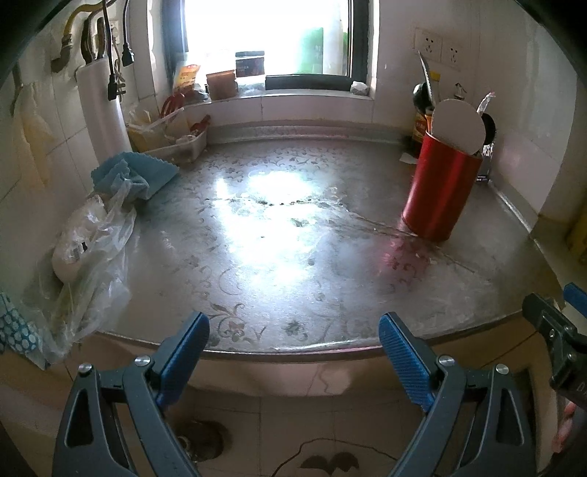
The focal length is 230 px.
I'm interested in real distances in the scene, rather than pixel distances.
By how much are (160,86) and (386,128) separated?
658 mm

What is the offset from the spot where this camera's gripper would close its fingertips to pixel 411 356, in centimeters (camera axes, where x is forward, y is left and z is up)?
(-5.7, -4.7, -0.7)

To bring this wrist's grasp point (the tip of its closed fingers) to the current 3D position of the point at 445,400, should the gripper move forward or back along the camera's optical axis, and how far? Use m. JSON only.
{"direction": "back", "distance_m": 0.085}

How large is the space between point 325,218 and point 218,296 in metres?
0.176

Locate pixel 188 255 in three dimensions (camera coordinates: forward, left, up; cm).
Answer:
(26.6, 13.1, -0.6)

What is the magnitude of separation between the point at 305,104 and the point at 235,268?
0.473 m

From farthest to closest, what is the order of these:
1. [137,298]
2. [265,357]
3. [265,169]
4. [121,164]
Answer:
1. [265,169]
2. [121,164]
3. [137,298]
4. [265,357]

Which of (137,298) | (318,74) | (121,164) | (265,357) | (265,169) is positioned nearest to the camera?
(265,357)

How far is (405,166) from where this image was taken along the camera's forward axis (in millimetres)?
450

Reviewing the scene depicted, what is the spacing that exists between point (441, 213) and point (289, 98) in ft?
1.503

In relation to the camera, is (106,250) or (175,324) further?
(106,250)

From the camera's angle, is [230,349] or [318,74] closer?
[230,349]

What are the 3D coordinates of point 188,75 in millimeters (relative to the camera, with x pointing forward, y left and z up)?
(442, 294, 497)

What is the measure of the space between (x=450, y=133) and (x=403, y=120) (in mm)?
417

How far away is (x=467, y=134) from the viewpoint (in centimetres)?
16.8

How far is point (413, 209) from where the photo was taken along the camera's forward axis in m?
0.282

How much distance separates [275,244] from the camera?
0.909ft

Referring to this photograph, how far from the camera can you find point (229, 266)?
25.4cm

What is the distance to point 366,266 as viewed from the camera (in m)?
0.252

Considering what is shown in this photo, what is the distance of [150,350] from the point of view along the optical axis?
0.604ft

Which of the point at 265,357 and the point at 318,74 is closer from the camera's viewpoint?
the point at 265,357

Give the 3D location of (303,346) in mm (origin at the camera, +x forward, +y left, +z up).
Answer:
(190, -10, -85)

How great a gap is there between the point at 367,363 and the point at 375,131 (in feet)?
1.899

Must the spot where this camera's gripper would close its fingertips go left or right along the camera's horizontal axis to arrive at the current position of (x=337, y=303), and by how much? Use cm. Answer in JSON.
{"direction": "right", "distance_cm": 4.6}

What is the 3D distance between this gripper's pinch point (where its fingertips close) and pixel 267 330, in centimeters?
8.4

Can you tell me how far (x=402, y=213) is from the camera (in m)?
0.315

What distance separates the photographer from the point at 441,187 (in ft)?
0.757
